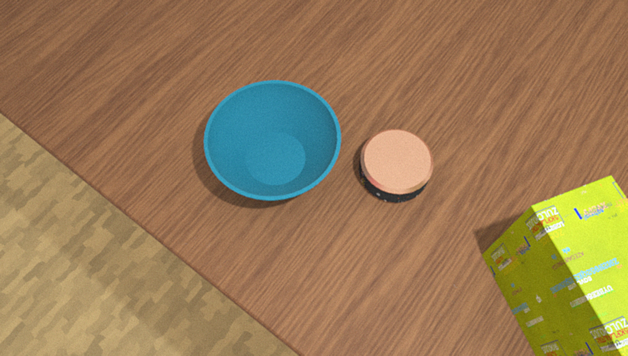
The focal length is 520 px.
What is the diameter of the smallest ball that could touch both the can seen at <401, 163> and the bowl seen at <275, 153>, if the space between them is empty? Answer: 3.3 cm
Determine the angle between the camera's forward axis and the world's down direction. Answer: 25°
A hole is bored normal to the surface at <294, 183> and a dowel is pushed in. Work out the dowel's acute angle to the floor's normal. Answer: 47°
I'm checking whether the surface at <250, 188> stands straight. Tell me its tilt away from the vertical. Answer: 37°
